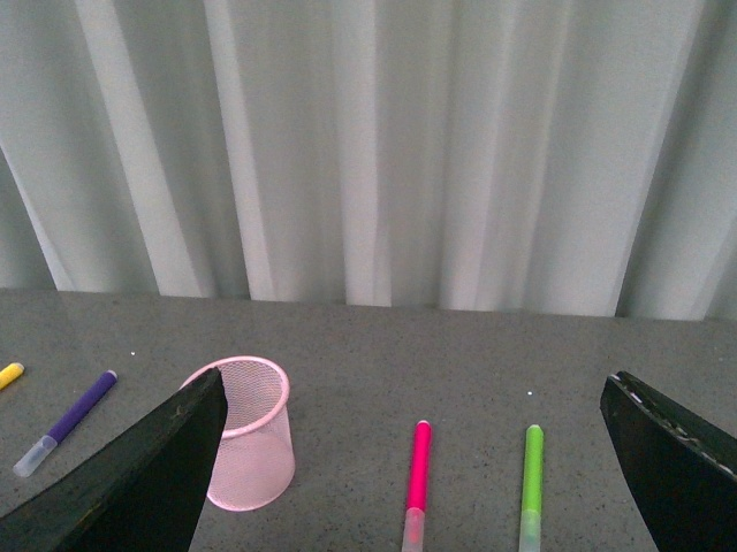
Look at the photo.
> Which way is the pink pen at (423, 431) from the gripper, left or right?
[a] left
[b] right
[b] right
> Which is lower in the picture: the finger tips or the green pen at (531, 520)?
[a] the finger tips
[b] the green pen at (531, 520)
[b] the green pen at (531, 520)
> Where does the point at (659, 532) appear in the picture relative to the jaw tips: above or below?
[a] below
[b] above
[a] below
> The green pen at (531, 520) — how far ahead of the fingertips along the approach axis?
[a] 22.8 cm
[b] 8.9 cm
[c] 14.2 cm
[c] 14.2 cm
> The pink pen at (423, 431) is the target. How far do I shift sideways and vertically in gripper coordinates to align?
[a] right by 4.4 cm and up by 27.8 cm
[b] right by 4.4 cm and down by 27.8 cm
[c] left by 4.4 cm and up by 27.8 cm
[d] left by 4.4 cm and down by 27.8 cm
[b] right by 4.4 cm and down by 27.8 cm
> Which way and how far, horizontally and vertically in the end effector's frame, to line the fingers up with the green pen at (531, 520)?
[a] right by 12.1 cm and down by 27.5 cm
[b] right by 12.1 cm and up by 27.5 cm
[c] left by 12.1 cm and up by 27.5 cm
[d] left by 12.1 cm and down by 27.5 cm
[a] right by 12.1 cm and down by 27.5 cm
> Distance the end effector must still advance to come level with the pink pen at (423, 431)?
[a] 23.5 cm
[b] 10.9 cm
[a] 23.5 cm
